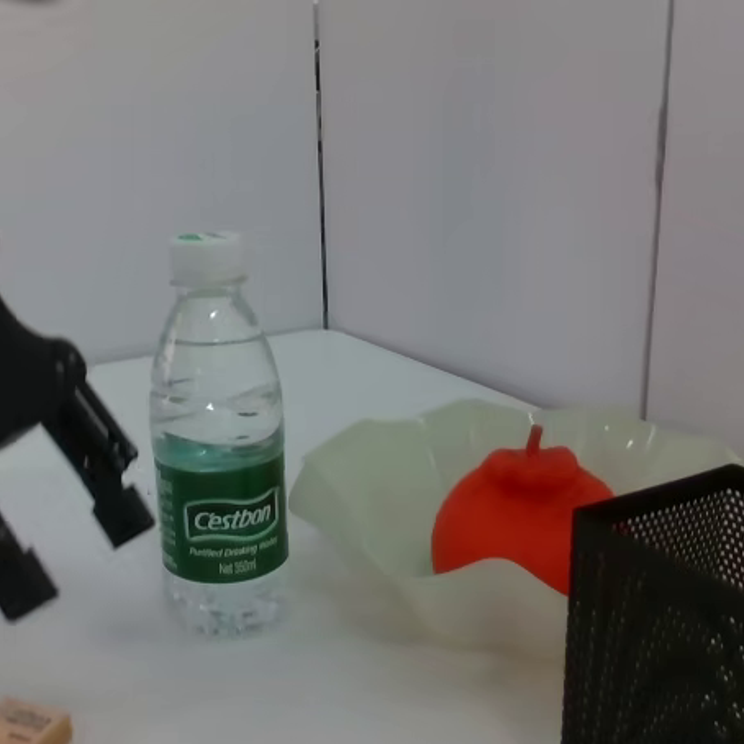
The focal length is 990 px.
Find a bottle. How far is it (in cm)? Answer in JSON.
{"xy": [217, 426], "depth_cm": 42.3}
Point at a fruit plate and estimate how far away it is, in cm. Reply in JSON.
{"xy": [374, 487], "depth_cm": 52.9}
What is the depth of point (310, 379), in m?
0.84
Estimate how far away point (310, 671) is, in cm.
42.4
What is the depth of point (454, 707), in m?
0.40
